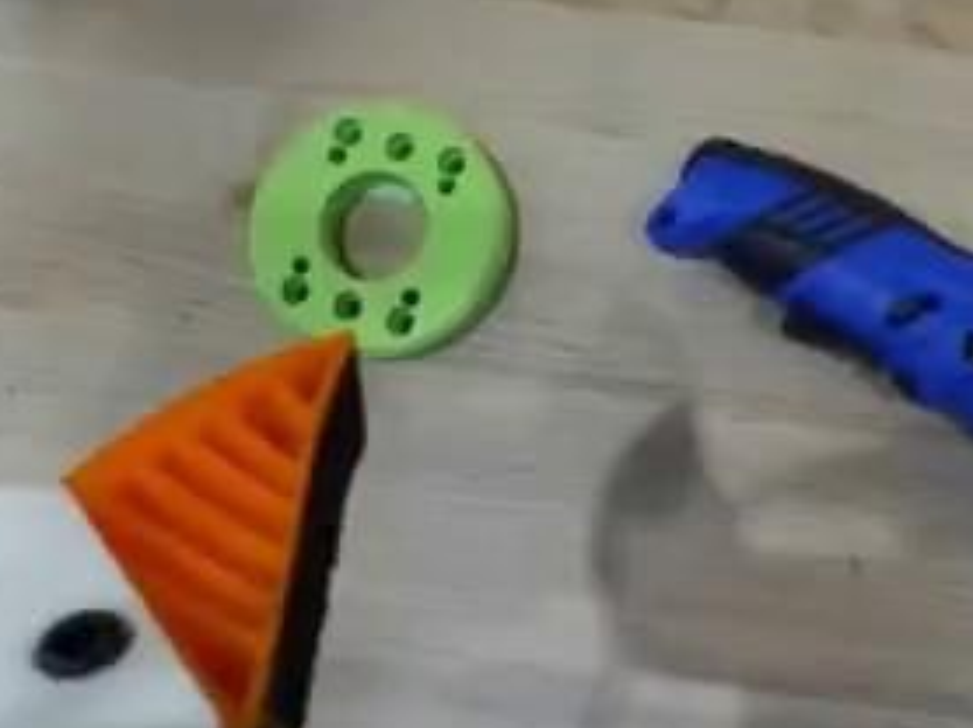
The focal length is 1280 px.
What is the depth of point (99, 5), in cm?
47.9
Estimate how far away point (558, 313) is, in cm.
44.8
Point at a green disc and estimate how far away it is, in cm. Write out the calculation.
Position in the image: (379, 145)
Opposite edges: (257, 187), (506, 270)
Span in the image = √((506 − 257)² + (270 − 187)²) = 262 px
Actual span ≈ 9.2 cm
Distance from the camera = focal length × actual span ÷ span in the image = 1280 × 9.2 ÷ 262 = 44.9 cm
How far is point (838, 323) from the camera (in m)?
0.394
